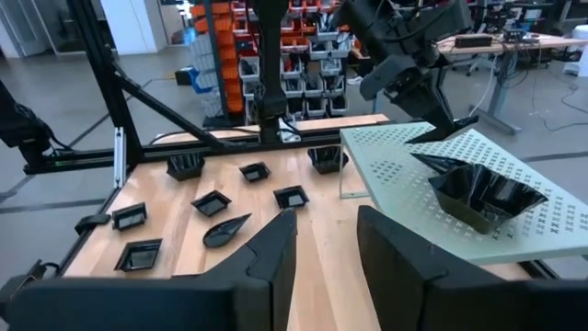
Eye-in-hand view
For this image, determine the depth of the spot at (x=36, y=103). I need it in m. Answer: About 3.73 m.
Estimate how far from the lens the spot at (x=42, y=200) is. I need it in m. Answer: About 2.09 m.
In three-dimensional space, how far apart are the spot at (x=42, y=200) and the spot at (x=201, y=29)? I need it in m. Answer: About 1.76 m.
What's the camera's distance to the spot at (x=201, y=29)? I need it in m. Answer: About 2.47 m.
